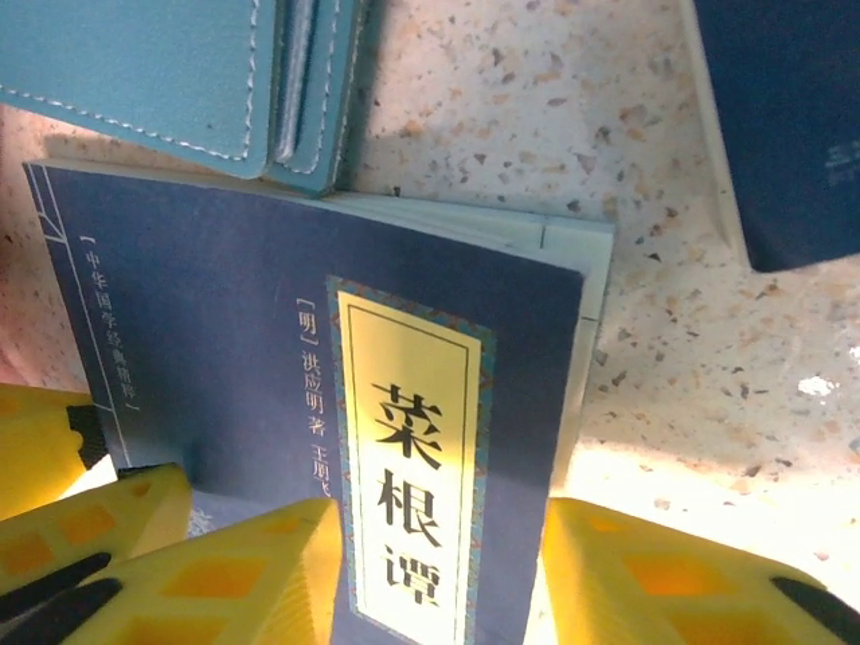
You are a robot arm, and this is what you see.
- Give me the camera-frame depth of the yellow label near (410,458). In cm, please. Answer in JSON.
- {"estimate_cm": 10.7}
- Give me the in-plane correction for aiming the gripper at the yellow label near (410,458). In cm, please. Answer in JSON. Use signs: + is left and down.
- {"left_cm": 0.6, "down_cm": -0.1}
